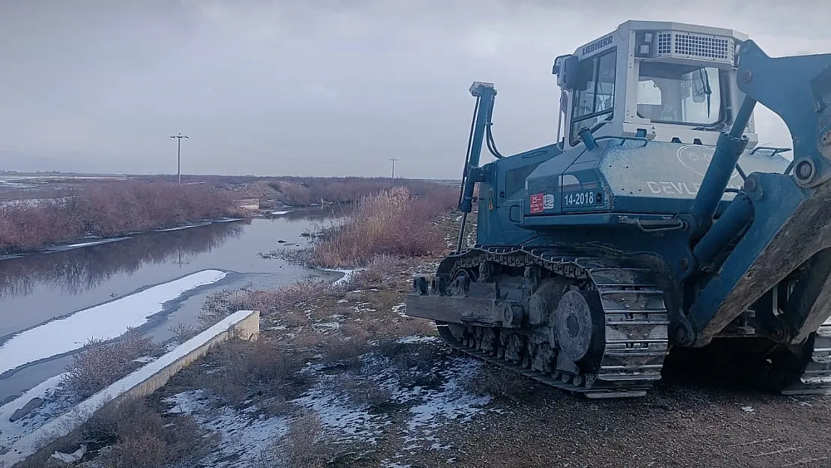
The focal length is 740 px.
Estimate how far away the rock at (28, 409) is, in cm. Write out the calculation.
Opposite edges: (9, 420), (42, 398)
True size: about 41.4 cm
Size in pixels = sqrt((42 - 9)^2 + (420 - 398)^2) = 40 px
Depth = focal length * true size / size in pixels = 740 * 41.4 / 40 = 765.9 cm
